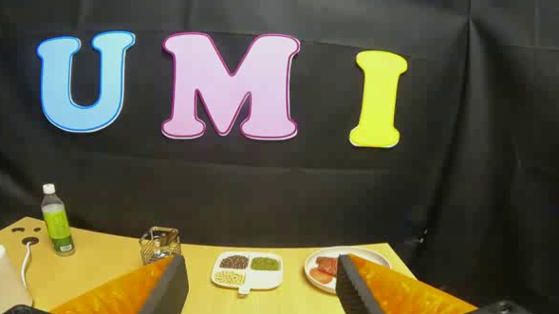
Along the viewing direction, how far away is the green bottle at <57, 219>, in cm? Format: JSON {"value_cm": 60}
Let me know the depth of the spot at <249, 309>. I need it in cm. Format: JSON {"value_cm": 54}
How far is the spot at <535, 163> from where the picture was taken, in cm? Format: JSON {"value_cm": 66}
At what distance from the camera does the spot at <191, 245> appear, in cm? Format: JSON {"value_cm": 81}
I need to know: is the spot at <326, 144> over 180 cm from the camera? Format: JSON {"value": false}
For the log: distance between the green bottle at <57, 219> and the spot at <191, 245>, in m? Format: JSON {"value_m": 0.37}
